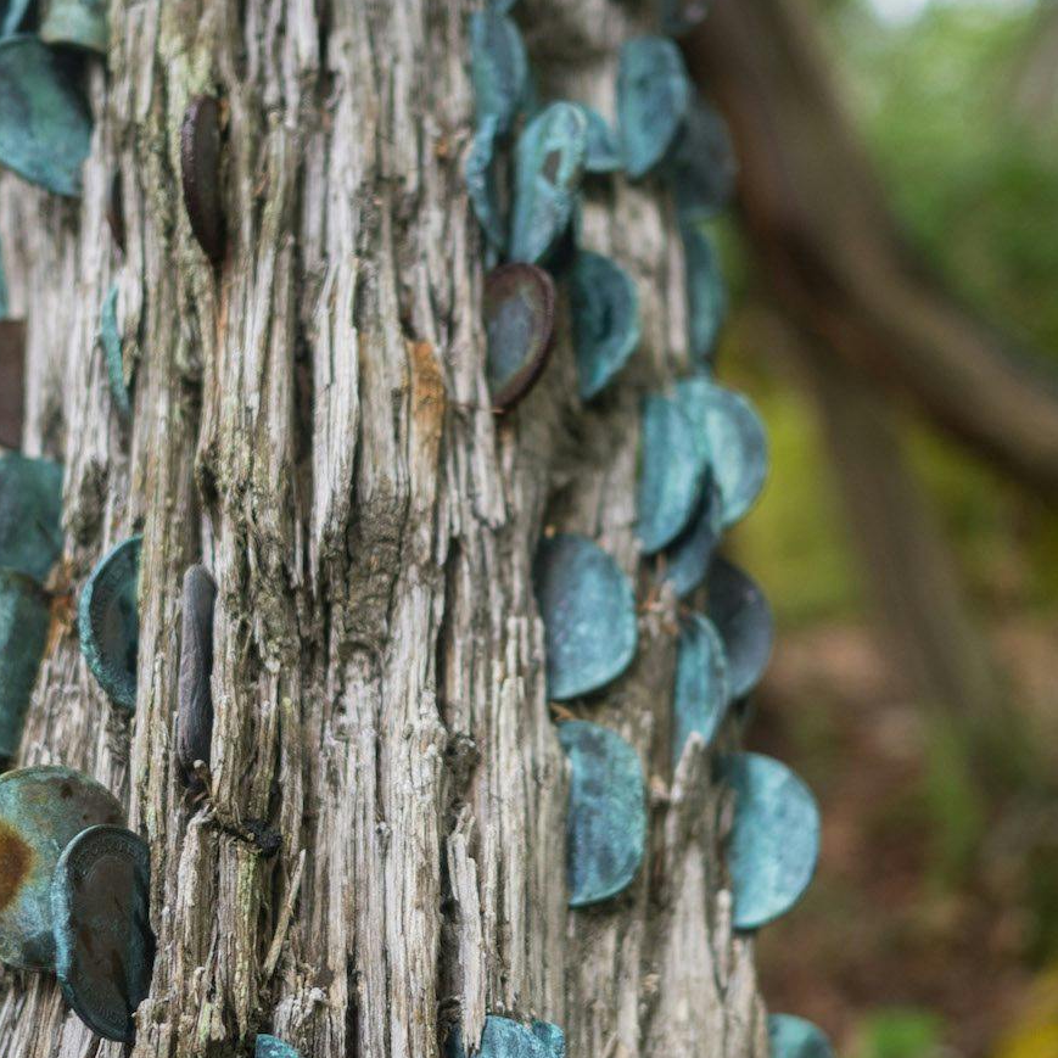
* **the copper coin at (x=203, y=177) distance from lens:** 25.4 cm
* **camera depth of the spot at pixel (x=179, y=722):** 23.7 cm
* **the spot at pixel (x=704, y=1002) depth from viewpoint:** 25.9 cm
* **the spot at pixel (x=51, y=647) depth from viewpoint:** 25.8 cm
* **the spot at pixel (x=285, y=225) camera range:** 25.9 cm
